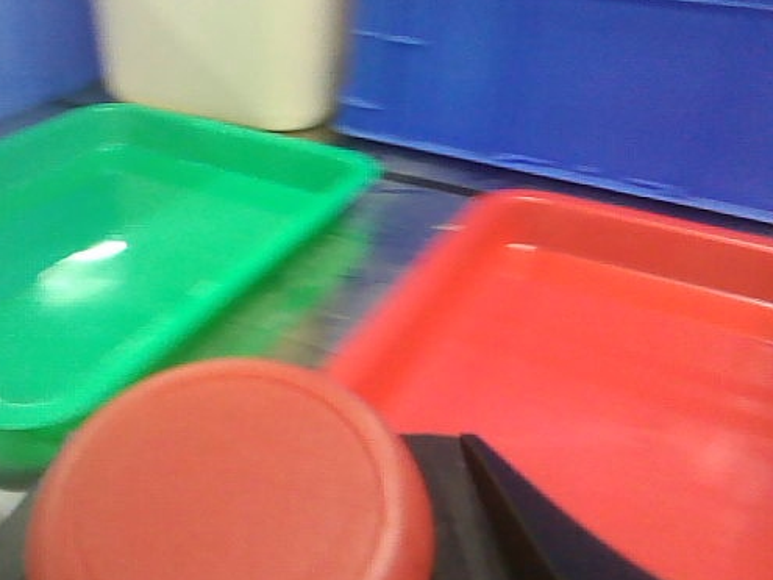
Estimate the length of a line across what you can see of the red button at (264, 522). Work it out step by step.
Physical size ≈ 3.9 cm
Endpoints: (30, 522), (431, 522)
Size in pixels = 431 − 30 = 401 px
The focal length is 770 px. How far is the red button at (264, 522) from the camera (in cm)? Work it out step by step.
Depth = focal length × physical size ÷ size in pixels = 770 × 3.9 ÷ 401 = 7.5 cm
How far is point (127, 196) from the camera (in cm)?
55.2
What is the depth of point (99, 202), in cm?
54.3
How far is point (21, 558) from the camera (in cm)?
8.2
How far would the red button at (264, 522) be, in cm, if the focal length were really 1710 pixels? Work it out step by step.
Depth = focal length × physical size ÷ size in pixels = 1710 × 3.9 ÷ 401 = 16.6 cm
